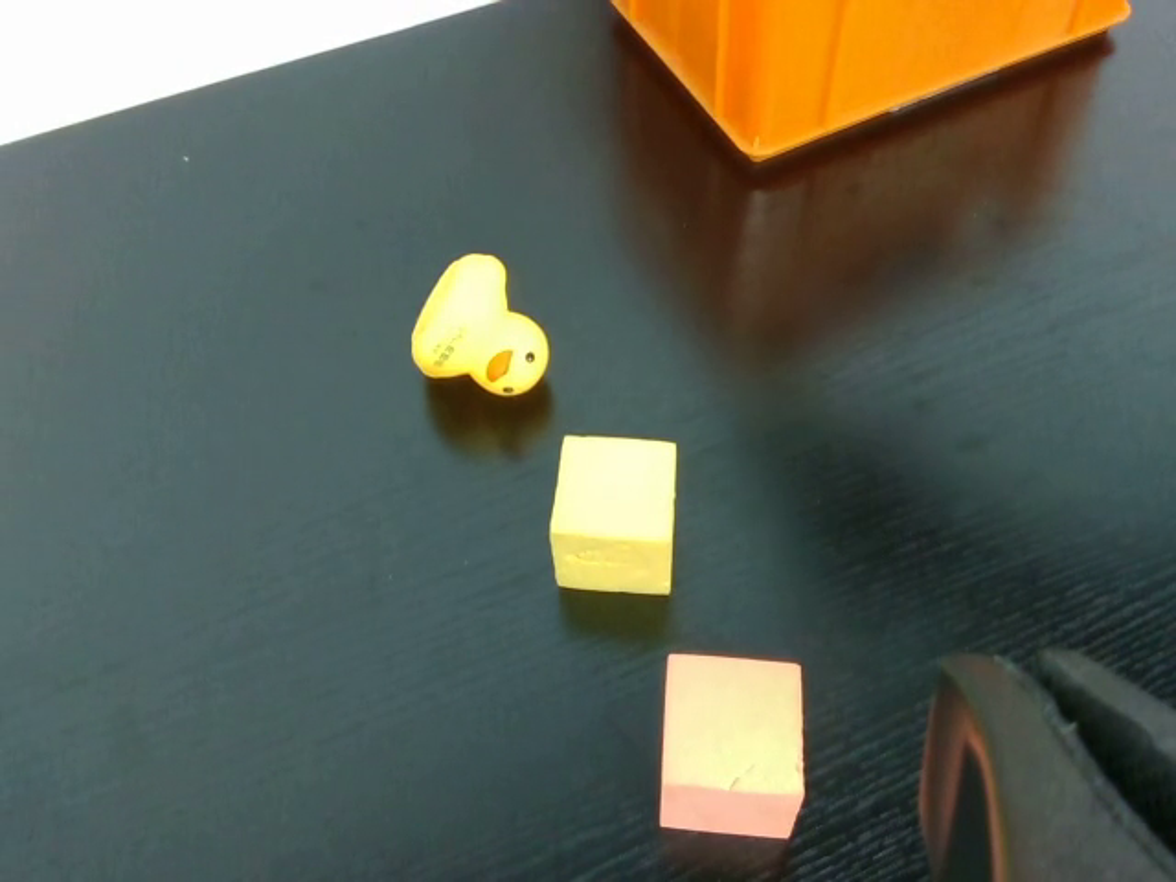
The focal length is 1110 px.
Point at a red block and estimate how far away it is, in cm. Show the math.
Location: (735, 746)
Edges: (729, 832), (738, 658)
Size in pixels = √((738 − 729)² + (832 − 658)²) = 174 px
Physical size ≈ 4.9 cm
Distance = focal length × physical size / size in pixels = 1110 × 4.9 / 174 = 31.3 cm
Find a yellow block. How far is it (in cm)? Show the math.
Location: (612, 515)
Edges: (608, 593), (617, 437)
Size in pixels = √((617 − 608)² + (593 − 437)²) = 156 px
Physical size ≈ 5.2 cm
Distance = focal length × physical size / size in pixels = 1110 × 5.2 / 156 = 37.0 cm
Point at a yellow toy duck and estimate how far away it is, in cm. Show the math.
Location: (480, 327)
Edges: (422, 307), (547, 338)
Size in pixels = √((547 − 422)² + (338 − 307)²) = 129 px
Physical size ≈ 4.7 cm
Distance = focal length × physical size / size in pixels = 1110 × 4.7 / 129 = 40.4 cm
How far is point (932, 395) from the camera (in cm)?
41.5
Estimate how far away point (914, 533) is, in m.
0.379
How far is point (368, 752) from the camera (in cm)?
34.1
